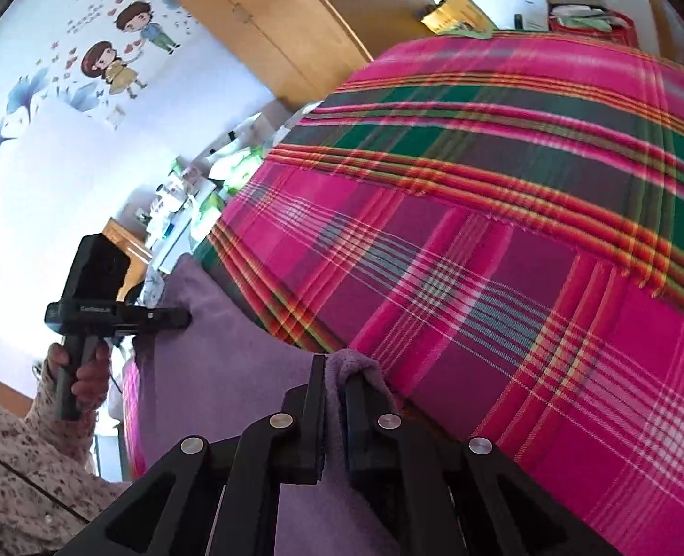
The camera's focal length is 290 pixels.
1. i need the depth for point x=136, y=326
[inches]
9 inches.
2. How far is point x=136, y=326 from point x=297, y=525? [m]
0.24 meters.
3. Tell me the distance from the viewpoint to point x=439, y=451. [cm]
7 centimeters.
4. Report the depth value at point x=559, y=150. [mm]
124 millimeters.
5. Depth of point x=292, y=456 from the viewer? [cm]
7 centimeters.
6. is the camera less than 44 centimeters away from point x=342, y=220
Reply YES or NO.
YES.
